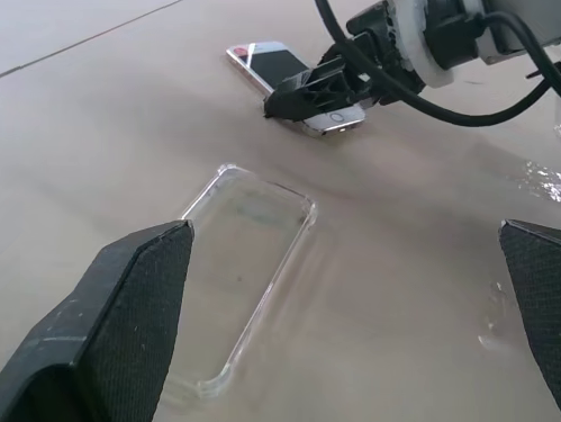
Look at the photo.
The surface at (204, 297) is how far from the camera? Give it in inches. That's 7.6in.
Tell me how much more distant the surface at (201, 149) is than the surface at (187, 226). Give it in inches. 6.5in, approximately.
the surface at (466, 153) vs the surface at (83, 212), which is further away The farther one is the surface at (466, 153).
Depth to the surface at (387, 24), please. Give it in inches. The surface at (387, 24) sits about 9.8in away.
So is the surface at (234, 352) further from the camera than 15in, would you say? No.
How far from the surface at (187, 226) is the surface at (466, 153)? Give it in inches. About 11.0in, straight-line.
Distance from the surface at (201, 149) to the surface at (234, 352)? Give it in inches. 5.1in
